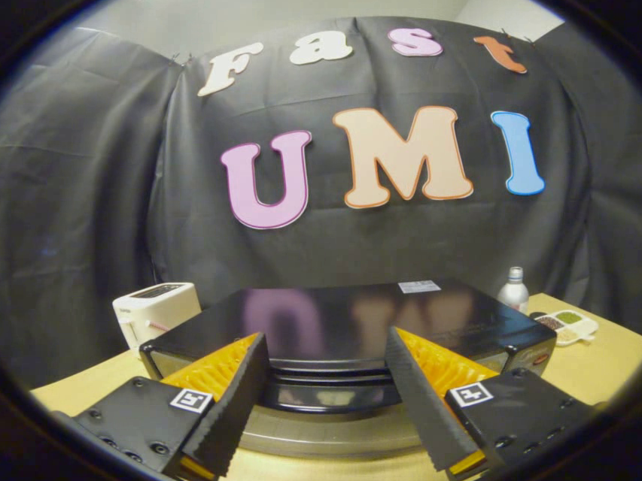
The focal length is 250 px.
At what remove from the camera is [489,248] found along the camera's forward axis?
56.1 cm

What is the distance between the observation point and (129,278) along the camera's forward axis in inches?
25.84

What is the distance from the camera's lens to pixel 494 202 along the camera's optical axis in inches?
21.41

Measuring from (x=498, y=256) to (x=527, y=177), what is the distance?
0.947ft

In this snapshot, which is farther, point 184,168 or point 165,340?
point 184,168

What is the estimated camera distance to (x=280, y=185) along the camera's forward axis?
682mm

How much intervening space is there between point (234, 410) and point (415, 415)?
0.075 m

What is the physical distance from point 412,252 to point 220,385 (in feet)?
1.964

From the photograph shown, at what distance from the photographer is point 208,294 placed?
780 millimetres

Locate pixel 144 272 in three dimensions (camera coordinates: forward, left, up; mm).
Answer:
(745, 661, -136)

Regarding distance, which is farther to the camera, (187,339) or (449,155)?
(449,155)

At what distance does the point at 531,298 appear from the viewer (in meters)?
0.515

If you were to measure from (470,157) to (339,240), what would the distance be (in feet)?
1.476

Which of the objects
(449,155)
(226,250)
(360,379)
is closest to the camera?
(360,379)

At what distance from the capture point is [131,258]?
26.40 inches

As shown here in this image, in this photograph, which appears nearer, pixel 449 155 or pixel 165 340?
pixel 165 340

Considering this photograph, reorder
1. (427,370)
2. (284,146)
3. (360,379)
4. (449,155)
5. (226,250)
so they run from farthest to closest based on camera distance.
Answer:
(226,250)
(284,146)
(449,155)
(360,379)
(427,370)

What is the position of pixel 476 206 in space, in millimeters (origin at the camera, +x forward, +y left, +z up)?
(556, -413, 105)

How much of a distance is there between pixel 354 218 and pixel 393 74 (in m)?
0.544

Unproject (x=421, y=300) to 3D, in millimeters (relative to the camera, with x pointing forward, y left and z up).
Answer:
(250, -111, -76)

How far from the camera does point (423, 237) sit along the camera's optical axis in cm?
59.8

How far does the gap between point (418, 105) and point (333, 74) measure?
0.971ft

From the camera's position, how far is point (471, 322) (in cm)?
17.2
